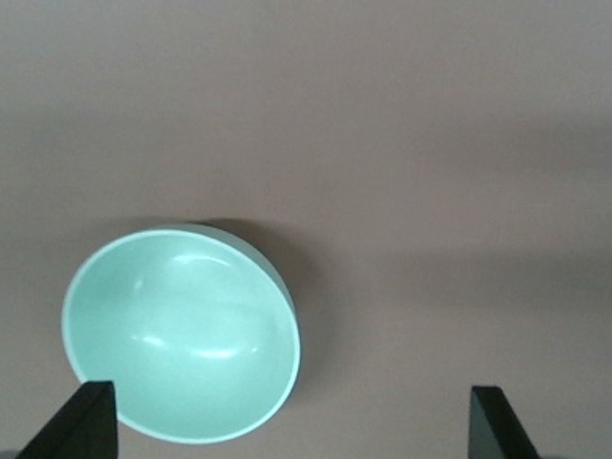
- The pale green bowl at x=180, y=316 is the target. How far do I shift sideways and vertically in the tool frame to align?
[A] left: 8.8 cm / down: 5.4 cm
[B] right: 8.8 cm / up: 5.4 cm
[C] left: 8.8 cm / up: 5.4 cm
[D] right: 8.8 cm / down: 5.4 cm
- A
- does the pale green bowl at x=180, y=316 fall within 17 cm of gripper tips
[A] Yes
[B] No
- B
